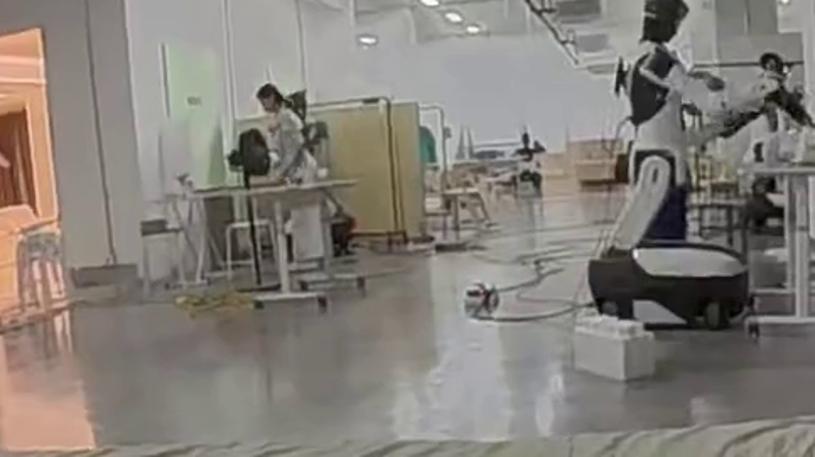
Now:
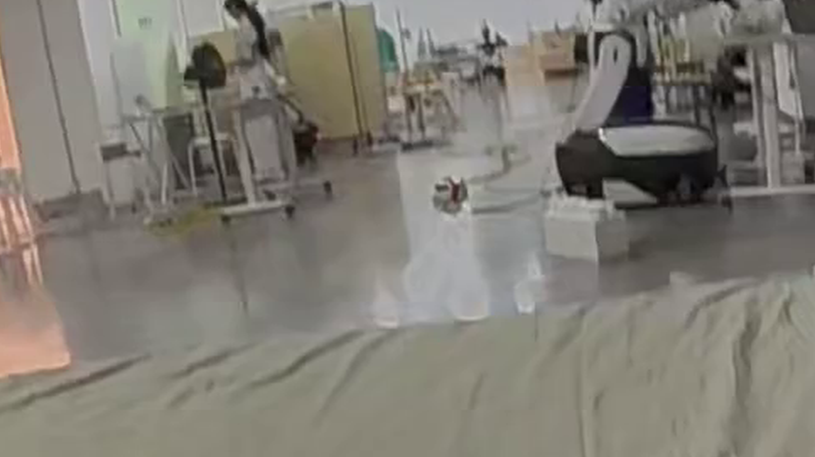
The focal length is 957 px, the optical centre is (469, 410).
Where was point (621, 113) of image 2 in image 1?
[656, 233]
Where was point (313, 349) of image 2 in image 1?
out of view
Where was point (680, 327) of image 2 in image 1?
out of view
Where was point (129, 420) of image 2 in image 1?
out of view
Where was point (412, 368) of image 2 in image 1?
out of view
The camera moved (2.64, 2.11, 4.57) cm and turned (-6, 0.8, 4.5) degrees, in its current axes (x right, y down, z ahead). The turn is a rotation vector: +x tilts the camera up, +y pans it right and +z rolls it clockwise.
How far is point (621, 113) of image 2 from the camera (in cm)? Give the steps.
Match in image 1: (656, 233)
Lens distortion: too large to triangulate
Estimated depth ≈ 414.8 cm
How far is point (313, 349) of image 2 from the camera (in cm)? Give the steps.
Match in image 1: out of view, so can't triangulate
Estimated depth ≈ 114.8 cm
